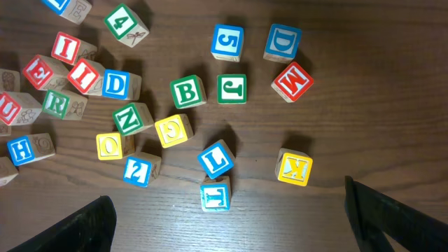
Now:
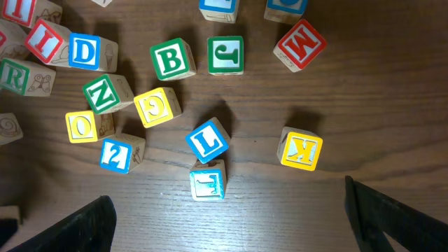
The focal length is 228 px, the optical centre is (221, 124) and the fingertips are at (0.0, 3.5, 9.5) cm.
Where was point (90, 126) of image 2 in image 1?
[116, 146]
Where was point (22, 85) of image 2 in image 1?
[62, 111]
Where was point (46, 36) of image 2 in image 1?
[85, 72]
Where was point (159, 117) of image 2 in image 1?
[175, 139]
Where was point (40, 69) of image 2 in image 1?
[77, 97]
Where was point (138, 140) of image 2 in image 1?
[155, 158]
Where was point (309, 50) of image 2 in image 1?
[300, 86]
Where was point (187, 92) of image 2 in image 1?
[199, 118]
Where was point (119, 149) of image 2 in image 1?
[140, 166]
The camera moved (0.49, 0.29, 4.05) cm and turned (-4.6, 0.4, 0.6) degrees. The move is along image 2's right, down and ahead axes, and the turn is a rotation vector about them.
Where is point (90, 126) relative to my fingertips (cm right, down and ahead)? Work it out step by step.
In image 1: (116, 146)
Lens distortion: small
Without the rotation = (116, 146) rotated by (4.6, -0.4, -0.6) degrees = (115, 129)
Disparity in x = 115 - 90 = 25 px
Pixels from centre = 115 - 221 = -106 px
Depth = (focal length × move right - pixels from centre × move ahead) / disparity = (228 × 0.49 - (-106) × 4.05) / 25 = (111.72 - (-429.3)) / 25 = 541.02 / 25 = 21.6 cm
Right of the camera ≈ -12.6 cm
Down from the camera ≈ 0.2 cm
From the fingertips = (right, down, depth) - fingertips = (-12.6, 0.2, 21.6) - (0.0, 3.5, 9.5) = (-12.6, -3.3, 12.1) cm
If I closed now, would that point be between the fingertips? no
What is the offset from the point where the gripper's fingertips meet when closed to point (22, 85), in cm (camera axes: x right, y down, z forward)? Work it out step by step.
In image 1: (62, 111)
Lens distortion: small
Without the rotation = (62, 111) rotated by (4.6, -0.4, -0.6) degrees = (58, 94)
Disparity in x = 58 - 22 = 36 px
Pixels from centre = 58 - 221 = -163 px
Depth = (focal length × move right - pixels from centre × move ahead) / disparity = (228 × 0.49 - (-163) × 4.05) / 36 = (111.72 - (-660.15)) / 36 = 771.87 / 36 = 21.4 cm
Right of the camera ≈ -18.9 cm
Down from the camera ≈ -3.7 cm
From the fingertips = (right, down, depth) - fingertips = (-18.9, -3.7, 21.4) - (0.0, 3.5, 9.5) = (-18.9, -7.2, 11.9) cm
If I closed now, would that point be between the fingertips? no
